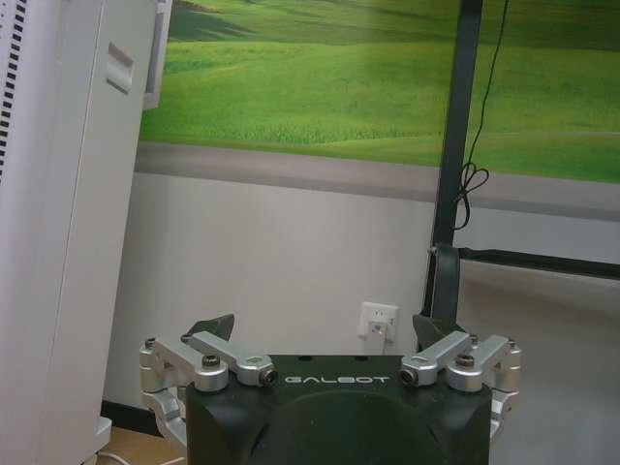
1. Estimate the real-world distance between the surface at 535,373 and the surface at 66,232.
100.2 cm
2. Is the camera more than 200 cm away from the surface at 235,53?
no
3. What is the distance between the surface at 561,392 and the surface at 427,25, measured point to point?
90.8 cm
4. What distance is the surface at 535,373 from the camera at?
85.3 cm
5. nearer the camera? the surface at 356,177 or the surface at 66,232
the surface at 66,232
